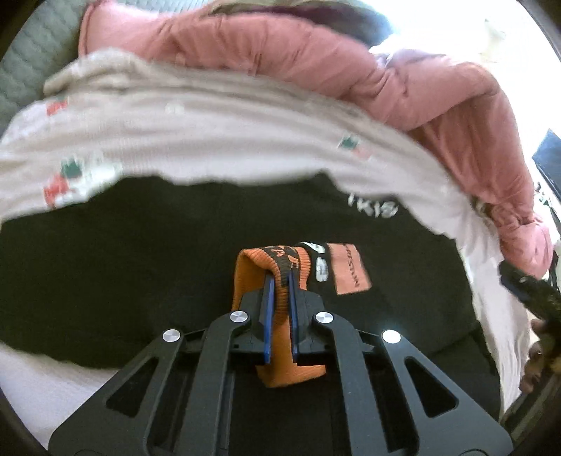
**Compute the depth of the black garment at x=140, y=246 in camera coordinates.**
About 12.9 centimeters

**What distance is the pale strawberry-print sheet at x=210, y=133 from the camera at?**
About 24.7 centimeters

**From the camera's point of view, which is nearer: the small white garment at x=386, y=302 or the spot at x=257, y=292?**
I'd need a view that shows the small white garment, and this one doesn't.

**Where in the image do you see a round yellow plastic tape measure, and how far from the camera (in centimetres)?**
I can't see the round yellow plastic tape measure here.

